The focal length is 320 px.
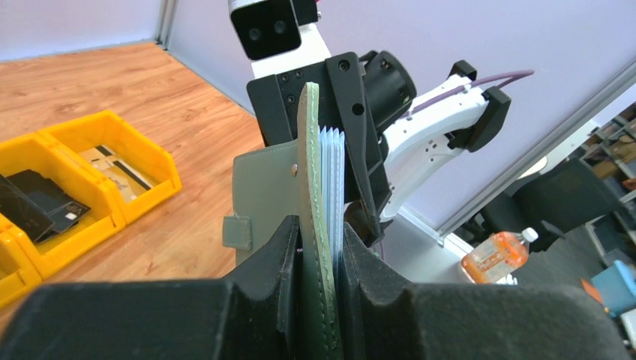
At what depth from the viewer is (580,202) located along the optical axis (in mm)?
2193

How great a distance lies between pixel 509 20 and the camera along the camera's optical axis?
671 millimetres

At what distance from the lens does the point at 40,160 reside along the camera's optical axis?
47.3cm

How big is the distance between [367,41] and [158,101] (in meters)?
0.521

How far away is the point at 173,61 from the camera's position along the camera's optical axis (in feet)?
2.931

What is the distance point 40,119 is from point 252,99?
59.0 cm

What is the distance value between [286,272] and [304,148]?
0.055 m

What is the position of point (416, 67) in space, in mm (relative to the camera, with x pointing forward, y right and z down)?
(779, 224, -279)

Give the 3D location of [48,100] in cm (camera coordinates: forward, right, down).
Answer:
(60.7, -52.3, -15.7)

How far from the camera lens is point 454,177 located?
0.874 m

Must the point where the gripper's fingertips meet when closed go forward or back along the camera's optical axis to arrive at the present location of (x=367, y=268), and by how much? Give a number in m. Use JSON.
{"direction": "back", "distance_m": 0.061}

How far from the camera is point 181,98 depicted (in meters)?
0.803

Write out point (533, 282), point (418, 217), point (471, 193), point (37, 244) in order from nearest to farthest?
point (37, 244)
point (471, 193)
point (418, 217)
point (533, 282)

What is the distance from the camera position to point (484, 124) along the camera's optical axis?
44.8 centimetres

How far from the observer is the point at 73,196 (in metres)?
0.487

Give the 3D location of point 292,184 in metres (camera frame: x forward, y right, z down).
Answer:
(0.158, -0.015, 0.001)

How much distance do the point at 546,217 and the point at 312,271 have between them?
8.790 ft

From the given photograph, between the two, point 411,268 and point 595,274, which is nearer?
point 411,268

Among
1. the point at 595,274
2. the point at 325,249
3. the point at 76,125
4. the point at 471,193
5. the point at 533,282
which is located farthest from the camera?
the point at 595,274

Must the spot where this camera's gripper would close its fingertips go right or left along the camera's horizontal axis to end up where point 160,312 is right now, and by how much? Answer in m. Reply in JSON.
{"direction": "left", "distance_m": 0.016}

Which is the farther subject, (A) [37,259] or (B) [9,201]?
(B) [9,201]

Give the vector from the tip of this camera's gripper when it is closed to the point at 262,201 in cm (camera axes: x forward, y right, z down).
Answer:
(1.9, -3.1, -0.9)

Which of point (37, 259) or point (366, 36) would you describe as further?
point (366, 36)

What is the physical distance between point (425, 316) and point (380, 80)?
0.284 meters

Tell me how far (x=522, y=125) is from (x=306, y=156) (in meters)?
0.804

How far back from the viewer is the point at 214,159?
0.719m

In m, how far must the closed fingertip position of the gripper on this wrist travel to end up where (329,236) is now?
0.031
